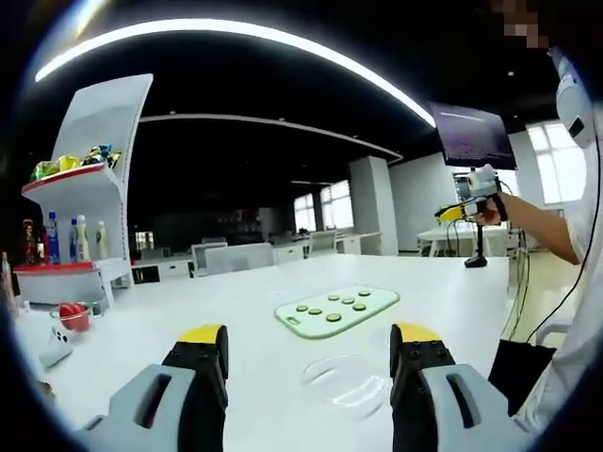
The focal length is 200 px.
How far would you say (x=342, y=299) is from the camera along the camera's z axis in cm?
49.0

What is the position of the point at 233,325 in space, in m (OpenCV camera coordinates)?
(-0.166, 0.215, 0.388)

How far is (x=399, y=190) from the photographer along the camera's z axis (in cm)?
500.6

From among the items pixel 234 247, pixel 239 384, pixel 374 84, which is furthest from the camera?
pixel 374 84

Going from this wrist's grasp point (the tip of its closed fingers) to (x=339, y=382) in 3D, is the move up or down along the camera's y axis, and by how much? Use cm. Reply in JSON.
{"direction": "down", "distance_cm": 14.2}

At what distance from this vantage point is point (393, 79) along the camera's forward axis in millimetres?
1965

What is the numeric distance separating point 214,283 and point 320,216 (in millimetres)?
4761

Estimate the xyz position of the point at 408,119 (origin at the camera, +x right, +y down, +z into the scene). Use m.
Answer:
(1.967, -2.145, 3.081)

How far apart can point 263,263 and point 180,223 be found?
121.07 inches

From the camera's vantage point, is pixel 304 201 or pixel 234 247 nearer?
pixel 234 247

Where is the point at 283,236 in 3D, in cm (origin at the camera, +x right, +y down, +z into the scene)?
(-53.3, 16.4, 438.5)

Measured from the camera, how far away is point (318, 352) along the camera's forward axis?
27.3 cm

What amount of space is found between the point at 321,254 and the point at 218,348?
288.1 cm

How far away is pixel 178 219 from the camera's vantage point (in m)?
3.33

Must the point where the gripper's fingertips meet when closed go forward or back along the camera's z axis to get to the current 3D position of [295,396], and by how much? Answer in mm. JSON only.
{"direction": "forward", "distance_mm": 49}

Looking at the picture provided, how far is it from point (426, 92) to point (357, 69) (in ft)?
5.01

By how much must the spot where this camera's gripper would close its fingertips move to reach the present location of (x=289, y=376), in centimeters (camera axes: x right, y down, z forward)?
(-2.1, 14.9, 9.2)

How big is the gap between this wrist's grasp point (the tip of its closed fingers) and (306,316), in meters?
0.32

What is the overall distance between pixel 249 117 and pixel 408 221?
444.4 centimetres

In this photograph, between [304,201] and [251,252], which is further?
[304,201]

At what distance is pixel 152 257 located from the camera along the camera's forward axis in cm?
263.1

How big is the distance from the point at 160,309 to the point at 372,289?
25.57 inches

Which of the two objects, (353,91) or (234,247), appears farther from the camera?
(353,91)

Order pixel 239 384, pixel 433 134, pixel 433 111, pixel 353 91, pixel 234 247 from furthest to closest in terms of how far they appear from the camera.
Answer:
pixel 433 134
pixel 353 91
pixel 234 247
pixel 433 111
pixel 239 384

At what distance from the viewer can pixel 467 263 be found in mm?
534

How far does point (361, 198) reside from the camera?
4.71 m

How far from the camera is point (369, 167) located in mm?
4400
